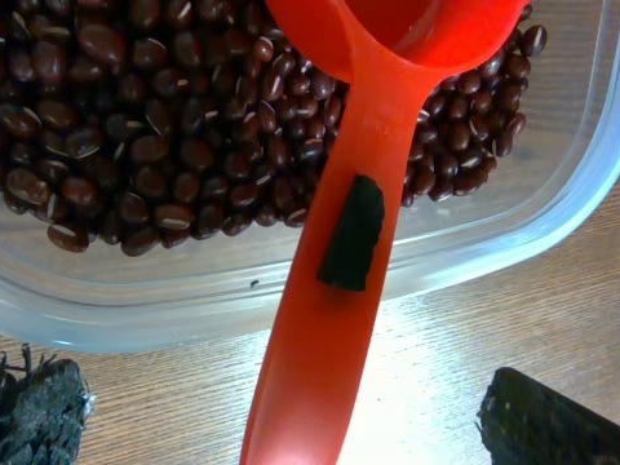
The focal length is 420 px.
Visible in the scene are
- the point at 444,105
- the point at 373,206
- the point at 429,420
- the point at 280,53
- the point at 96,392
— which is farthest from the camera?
the point at 429,420

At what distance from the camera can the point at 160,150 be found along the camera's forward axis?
0.281 feet

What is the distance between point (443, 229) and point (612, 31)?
6.2cm

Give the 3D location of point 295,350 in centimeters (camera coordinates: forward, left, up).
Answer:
(6.8, 0.2, -1.9)

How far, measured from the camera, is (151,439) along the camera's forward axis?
16.1 centimetres

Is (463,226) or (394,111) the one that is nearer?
(394,111)

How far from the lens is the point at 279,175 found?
0.10m

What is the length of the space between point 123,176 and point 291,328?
0.05 m

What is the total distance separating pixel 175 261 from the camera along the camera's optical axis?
93 millimetres

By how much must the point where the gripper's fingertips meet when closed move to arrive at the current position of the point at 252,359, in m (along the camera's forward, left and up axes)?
(0.074, 0.019, -0.017)

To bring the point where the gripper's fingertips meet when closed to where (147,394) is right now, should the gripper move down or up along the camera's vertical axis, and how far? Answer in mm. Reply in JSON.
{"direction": "down", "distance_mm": 27}

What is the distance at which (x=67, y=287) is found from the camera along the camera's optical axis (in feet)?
0.24

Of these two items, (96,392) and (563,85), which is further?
(96,392)

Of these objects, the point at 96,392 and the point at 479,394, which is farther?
the point at 479,394

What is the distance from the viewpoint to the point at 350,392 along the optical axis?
0.235 ft

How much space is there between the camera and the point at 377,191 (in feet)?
0.23

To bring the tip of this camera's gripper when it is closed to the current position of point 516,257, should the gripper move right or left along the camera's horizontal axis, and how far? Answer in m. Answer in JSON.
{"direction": "right", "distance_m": 0.054}

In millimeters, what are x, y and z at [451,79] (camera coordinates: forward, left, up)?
(116, -39, 42)

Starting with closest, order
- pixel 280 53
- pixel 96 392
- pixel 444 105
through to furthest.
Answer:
pixel 280 53, pixel 444 105, pixel 96 392

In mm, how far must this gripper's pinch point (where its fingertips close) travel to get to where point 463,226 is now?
57

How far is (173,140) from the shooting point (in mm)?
87

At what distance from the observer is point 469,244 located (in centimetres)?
10.0

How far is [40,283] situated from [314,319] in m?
0.05

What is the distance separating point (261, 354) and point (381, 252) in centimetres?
11.2

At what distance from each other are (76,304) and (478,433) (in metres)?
0.24

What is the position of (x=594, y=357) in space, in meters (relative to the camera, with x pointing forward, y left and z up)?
(0.260, -0.172, -0.075)

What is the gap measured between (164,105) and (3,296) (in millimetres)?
46
